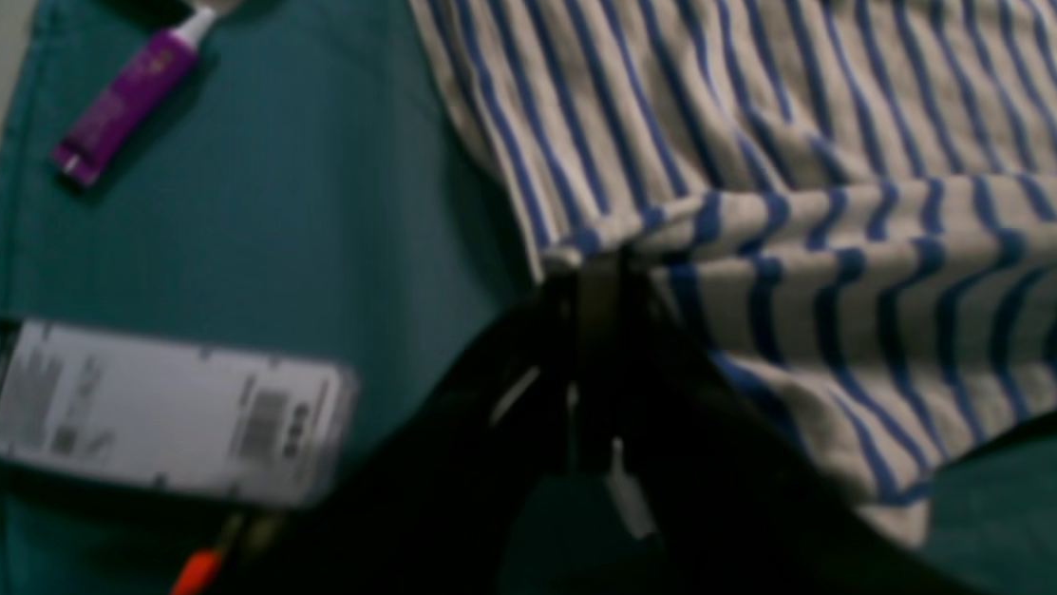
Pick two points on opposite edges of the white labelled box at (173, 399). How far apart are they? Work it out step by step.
True size ≈ 5.0 cm
Edges: (160, 491), (182, 343)
Size in pixels = √((182 − 160)² + (491 − 343)²) = 150 px
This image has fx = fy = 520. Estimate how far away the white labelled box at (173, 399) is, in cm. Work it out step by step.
Distance from the camera = focal length × true size ÷ size in pixels = 520 × 5.0 ÷ 150 = 17.3 cm
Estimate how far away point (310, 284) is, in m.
0.206
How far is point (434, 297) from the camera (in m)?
0.207
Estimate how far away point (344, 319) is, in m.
0.203
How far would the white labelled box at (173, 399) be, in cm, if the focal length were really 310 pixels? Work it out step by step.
Distance from the camera = focal length × true size ÷ size in pixels = 310 × 5.0 ÷ 150 = 10.3 cm
